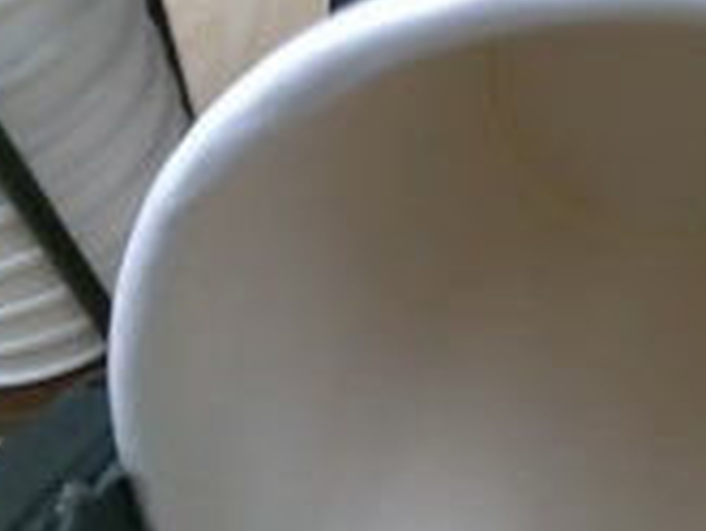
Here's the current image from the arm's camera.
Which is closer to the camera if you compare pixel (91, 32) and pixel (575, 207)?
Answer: pixel (575, 207)
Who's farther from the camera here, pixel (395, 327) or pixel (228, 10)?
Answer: pixel (228, 10)
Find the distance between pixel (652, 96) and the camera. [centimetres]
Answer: 14.8 cm
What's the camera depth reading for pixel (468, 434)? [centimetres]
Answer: 11.4 cm
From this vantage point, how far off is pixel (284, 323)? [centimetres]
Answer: 9.1 cm
